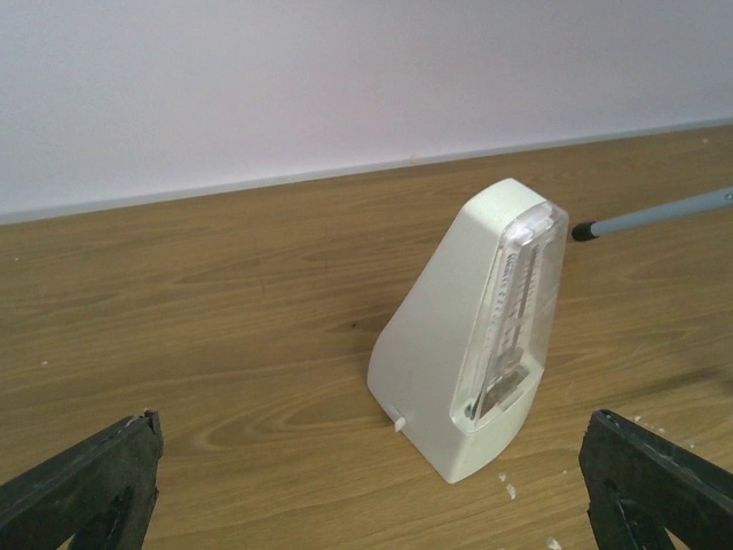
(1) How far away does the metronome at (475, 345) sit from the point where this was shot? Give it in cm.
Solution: 24.0
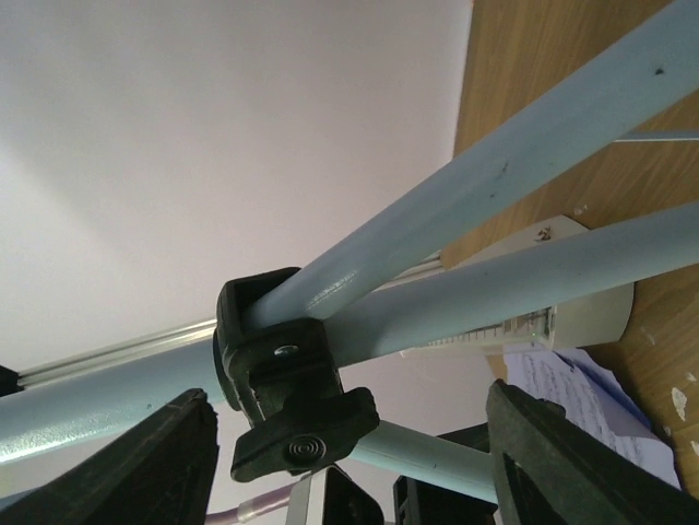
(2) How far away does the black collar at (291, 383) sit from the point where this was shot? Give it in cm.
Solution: 10.8
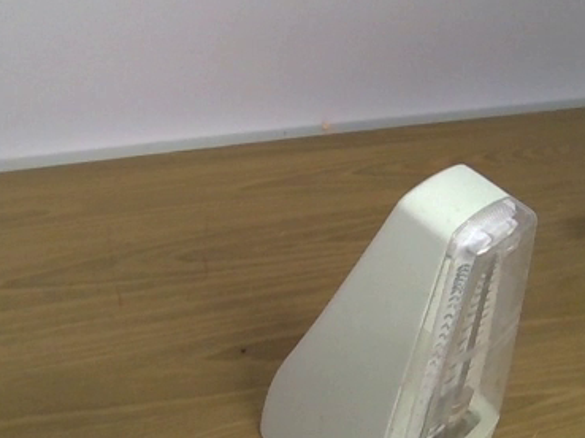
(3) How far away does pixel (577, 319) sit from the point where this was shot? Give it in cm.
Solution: 44.9
